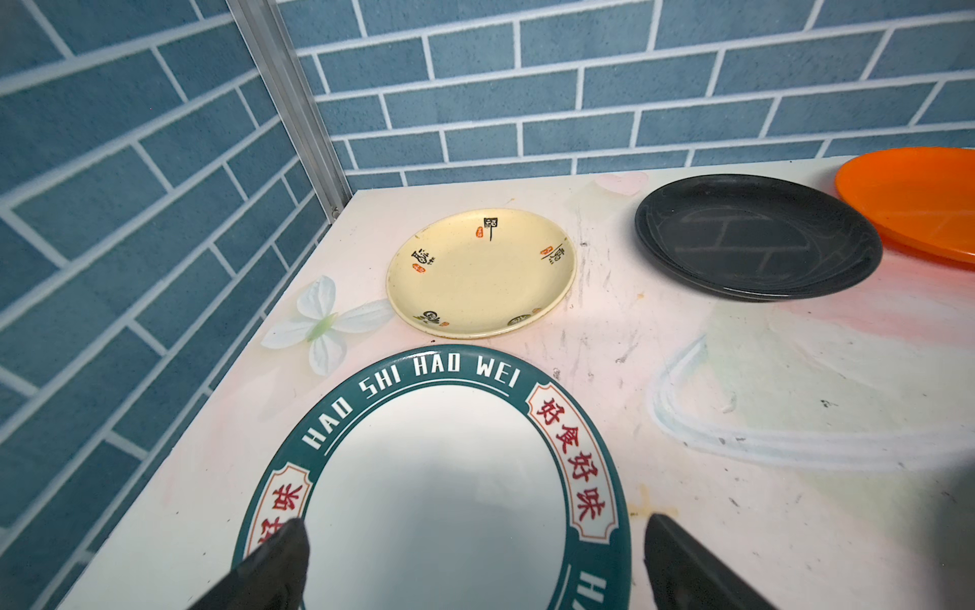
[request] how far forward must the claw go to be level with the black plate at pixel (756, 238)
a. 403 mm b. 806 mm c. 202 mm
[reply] c
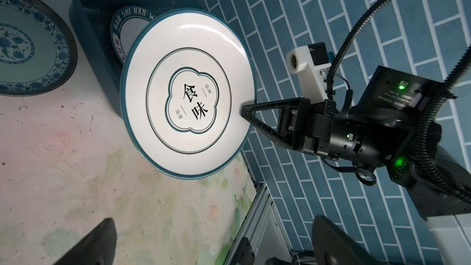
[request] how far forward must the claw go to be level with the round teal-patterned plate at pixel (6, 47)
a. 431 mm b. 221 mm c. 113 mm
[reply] b
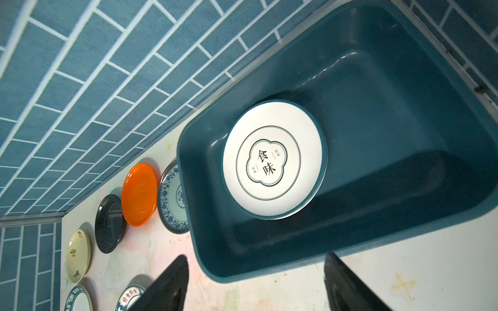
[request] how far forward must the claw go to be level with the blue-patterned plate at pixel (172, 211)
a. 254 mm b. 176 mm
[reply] a
